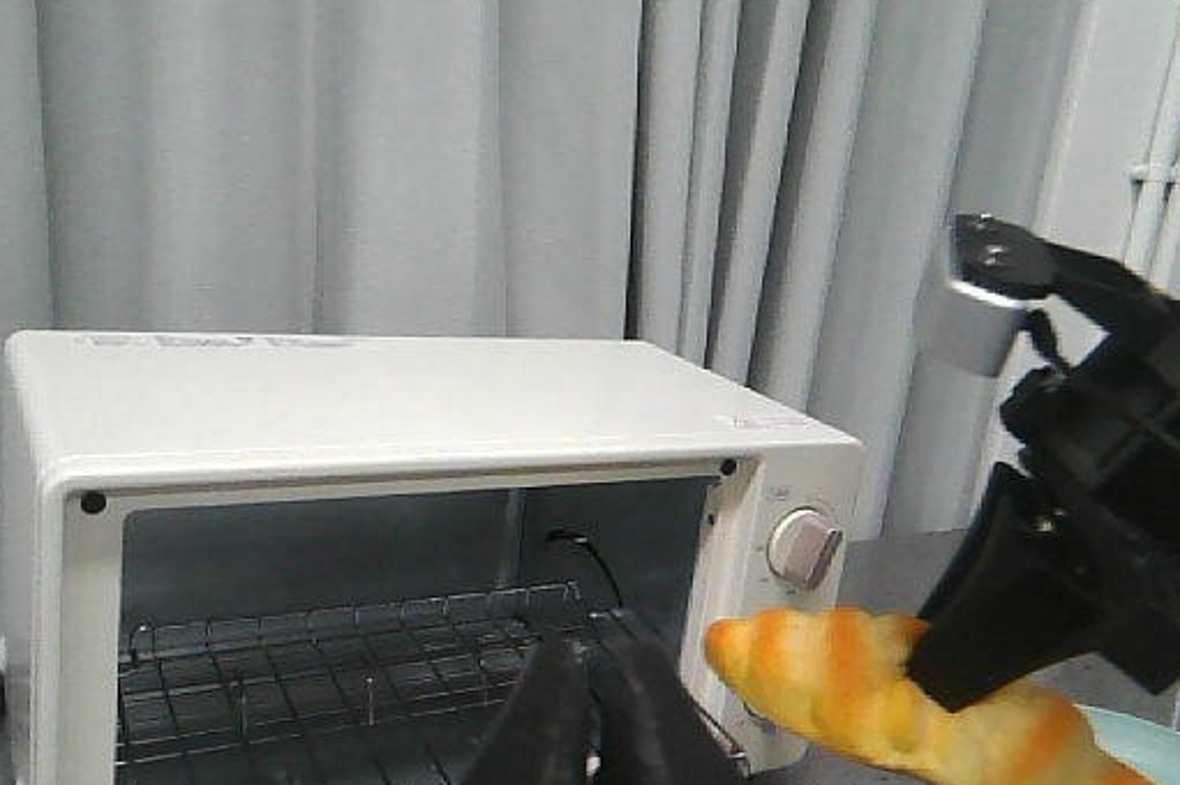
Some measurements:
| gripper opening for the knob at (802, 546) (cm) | 2.9 |
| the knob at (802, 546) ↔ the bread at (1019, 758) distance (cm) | 18.2 |
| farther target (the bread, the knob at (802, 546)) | knob |
